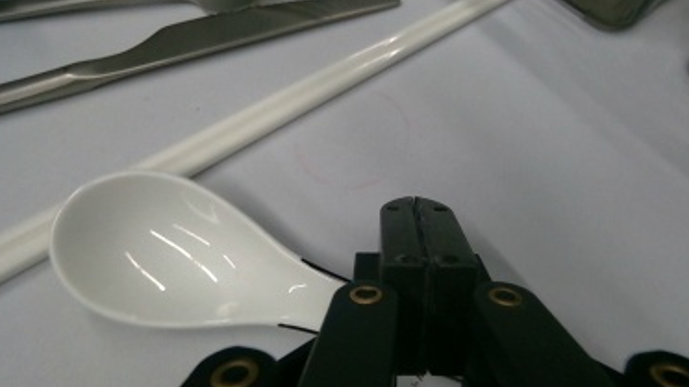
Could a parallel gripper set to 1 inch close around the glossy white spoon at column 167, row 256? (yes/no)
no
At what distance from the camera does the glossy white spoon at column 167, row 256 appear?
3.9 inches
